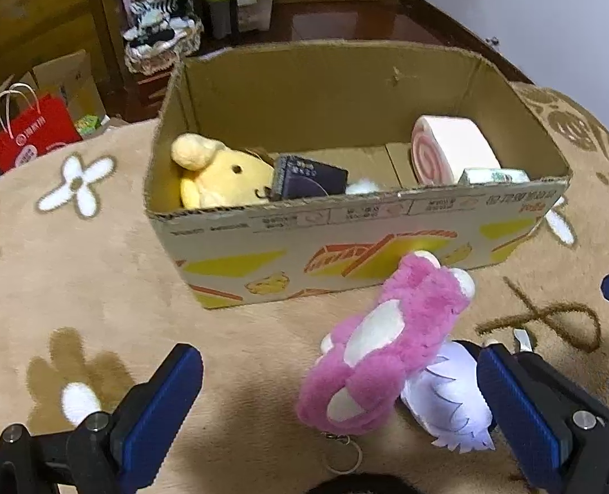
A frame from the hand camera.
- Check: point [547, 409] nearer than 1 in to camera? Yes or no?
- no
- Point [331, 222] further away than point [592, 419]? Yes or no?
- yes
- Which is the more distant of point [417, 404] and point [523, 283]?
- point [523, 283]
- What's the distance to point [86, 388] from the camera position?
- ~7.9 in
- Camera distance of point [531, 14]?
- ~37.4 in
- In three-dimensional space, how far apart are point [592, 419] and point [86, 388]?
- ~10.9 in
